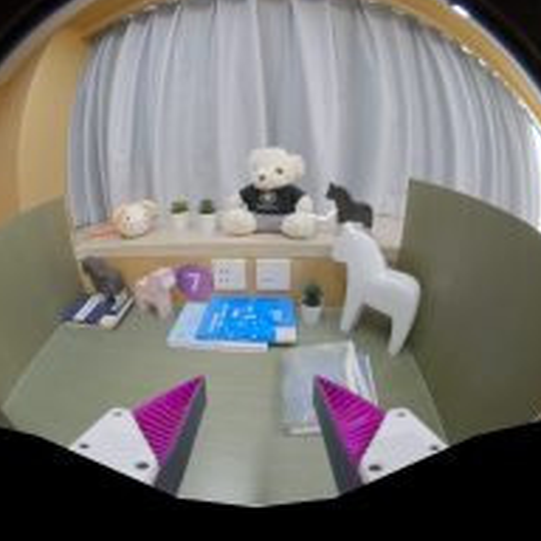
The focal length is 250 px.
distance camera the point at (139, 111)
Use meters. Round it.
The depth is 0.81m.
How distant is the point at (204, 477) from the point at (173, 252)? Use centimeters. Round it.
Around 56cm.
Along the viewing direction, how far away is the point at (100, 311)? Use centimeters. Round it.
Around 62cm.
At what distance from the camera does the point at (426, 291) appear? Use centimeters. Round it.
I'd say 47cm.
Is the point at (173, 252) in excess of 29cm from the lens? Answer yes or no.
yes
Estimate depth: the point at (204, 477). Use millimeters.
The camera is 269mm from the point at (204, 477).
